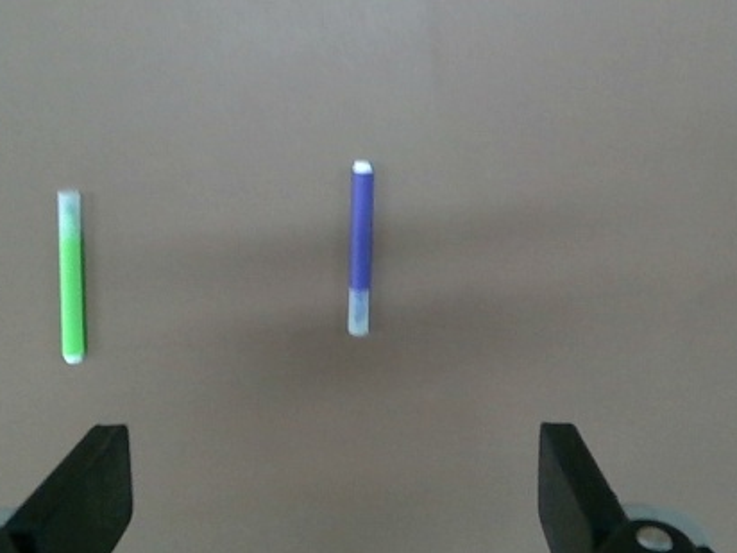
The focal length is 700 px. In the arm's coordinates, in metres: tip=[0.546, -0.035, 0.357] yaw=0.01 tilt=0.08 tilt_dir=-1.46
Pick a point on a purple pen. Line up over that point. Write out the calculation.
Purple pen: pixel (364, 170)
Spot straight below the gripper: (362, 182)
Error right in the image ≈ 0.001 m
Error up in the image ≈ 0.008 m
Image right, in the arm's axes = (cos(yaw), sin(yaw)) = (cos(0.01), sin(0.01)) = (1.000, 0.010)
Image up, in the arm's axes = (-sin(yaw), cos(yaw)) = (-0.010, 1.000)
Move = error right × image right + error up × image up = 0.001 × (1.000, 0.010) + 0.008 × (-0.010, 1.000) = (0.001, 0.008) m
Target = tip + move = (0.546, -0.035) + (0.001, 0.008) = (0.547, -0.027) m
Distance to move = √(0.001² + 0.008²) = 0.008 m
Already lined up (within 0.02 m)? 0.008 < 0.02, so yes
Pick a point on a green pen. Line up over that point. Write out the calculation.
Green pen: pixel (65, 197)
Spot straight below the gripper: (362, 182)
Error right in the image ≈ -0.223 m
Error up in the image ≈ -0.009 m
Image right, in the arm's axes = (cos(yaw), sin(yaw)) = (cos(0.01), sin(0.01)) = (1.000, 0.010)
Image up, in the arm's axes = (-sin(yaw), cos(yaw)) = (-0.010, 1.000)
Move = error right × image right + error up × image up = -0.223 × (1.000, 0.010) + (-0.009) × (-0.010, 1.000) = (-0.223, -0.011) m
Target = tip + move = (0.546, -0.035) + (-0.223, -0.011) = (0.323, -0.046) m
Distance to move = √((-0.223)² + (-0.011)²) = 0.223 m
Already lined up (within 0.02 m)? 0.223 ≥ 0.02, so no
